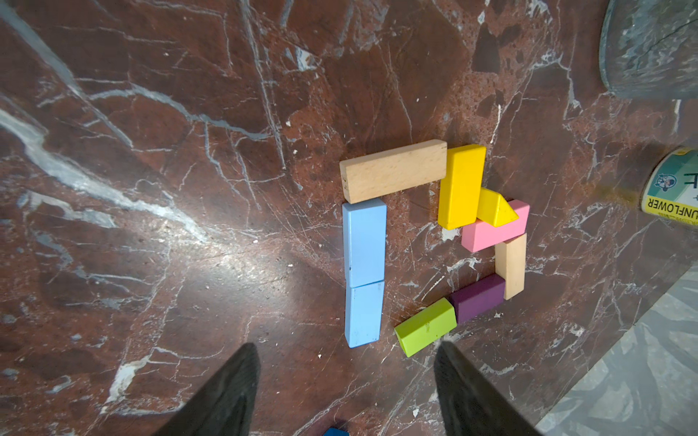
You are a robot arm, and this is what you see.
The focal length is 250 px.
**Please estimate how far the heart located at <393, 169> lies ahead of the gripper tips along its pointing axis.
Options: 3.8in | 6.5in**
3.8in

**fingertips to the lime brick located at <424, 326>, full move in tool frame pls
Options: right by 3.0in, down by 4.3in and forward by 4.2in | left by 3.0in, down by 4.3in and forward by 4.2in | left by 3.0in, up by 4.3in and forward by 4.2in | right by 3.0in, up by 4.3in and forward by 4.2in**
right by 3.0in, down by 4.3in and forward by 4.2in

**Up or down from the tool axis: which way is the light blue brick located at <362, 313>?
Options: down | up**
down

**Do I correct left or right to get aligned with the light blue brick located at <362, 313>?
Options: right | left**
right

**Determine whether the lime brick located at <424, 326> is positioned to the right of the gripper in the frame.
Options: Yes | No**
Yes

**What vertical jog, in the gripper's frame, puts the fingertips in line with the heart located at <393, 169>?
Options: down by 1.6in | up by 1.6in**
up by 1.6in

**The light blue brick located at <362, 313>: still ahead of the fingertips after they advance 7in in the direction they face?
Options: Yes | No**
No

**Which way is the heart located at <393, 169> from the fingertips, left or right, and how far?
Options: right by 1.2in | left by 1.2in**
right by 1.2in

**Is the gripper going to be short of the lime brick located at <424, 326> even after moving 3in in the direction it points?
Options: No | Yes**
Yes

